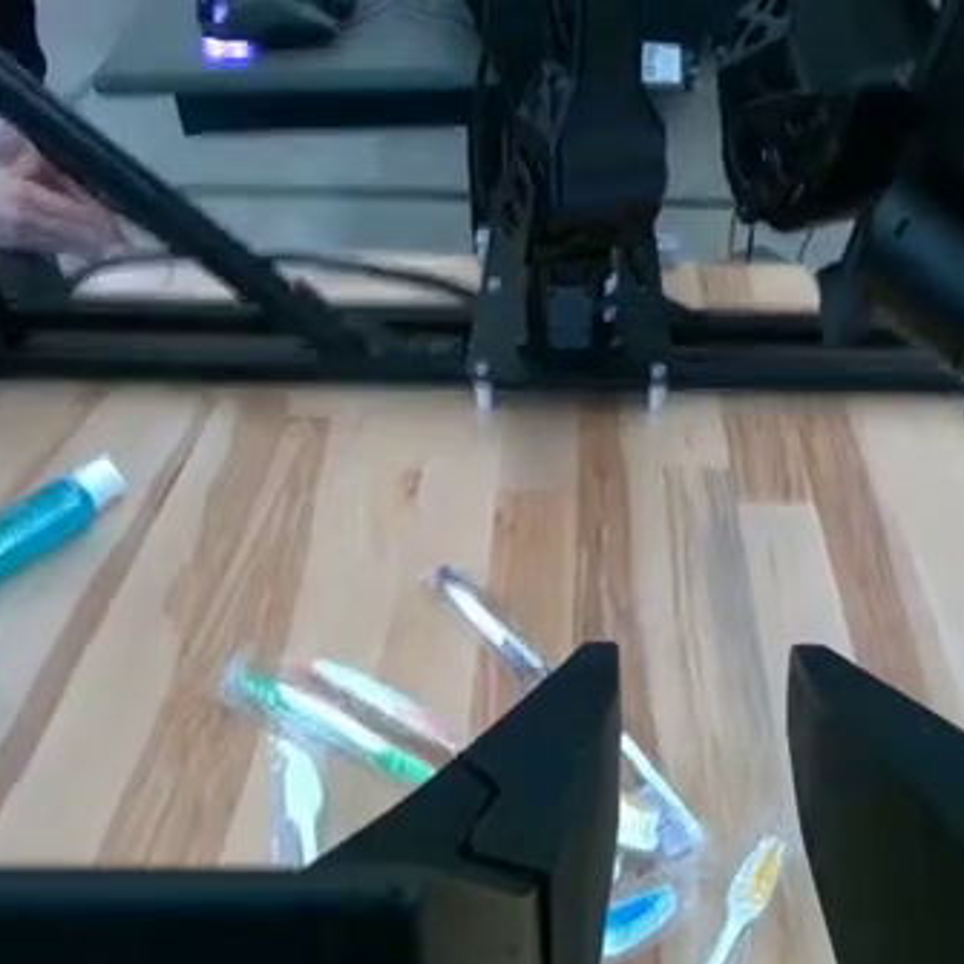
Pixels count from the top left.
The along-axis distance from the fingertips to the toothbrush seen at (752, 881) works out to 7.2 in.
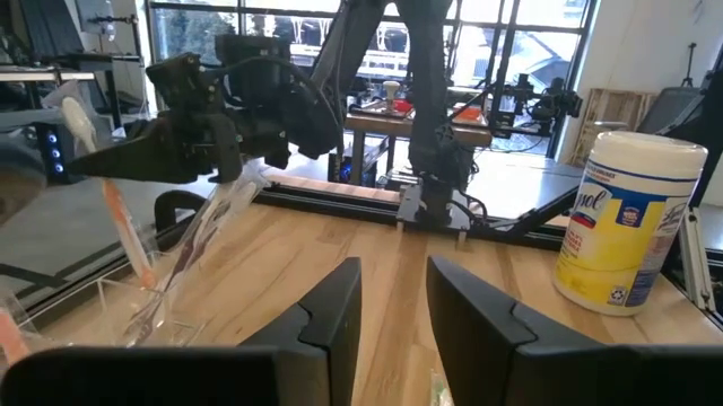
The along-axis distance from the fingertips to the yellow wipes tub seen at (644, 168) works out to 10.9 in.
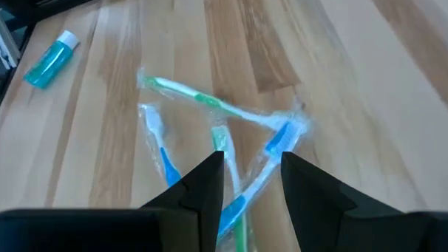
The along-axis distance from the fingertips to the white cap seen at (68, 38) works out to 10.6 in.
